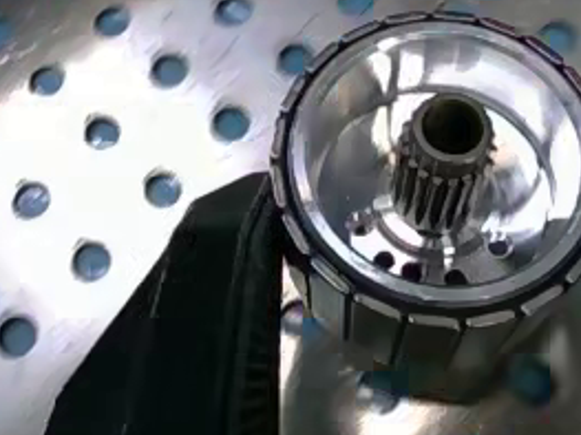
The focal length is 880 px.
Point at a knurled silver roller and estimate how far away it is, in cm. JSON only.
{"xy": [442, 162], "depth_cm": 8.9}
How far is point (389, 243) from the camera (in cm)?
9.2
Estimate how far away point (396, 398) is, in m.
0.118
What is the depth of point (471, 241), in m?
0.092
